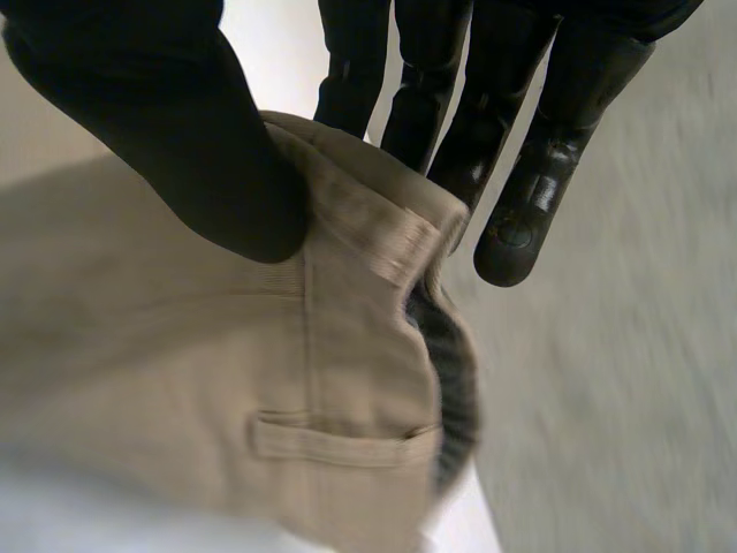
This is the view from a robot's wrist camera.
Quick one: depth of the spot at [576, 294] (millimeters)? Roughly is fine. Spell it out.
Five hundred ninety-three millimetres
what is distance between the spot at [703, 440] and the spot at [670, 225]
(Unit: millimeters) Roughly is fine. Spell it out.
Two hundred fifty-seven millimetres
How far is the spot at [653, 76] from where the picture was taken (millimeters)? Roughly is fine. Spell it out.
Five hundred fifty-seven millimetres
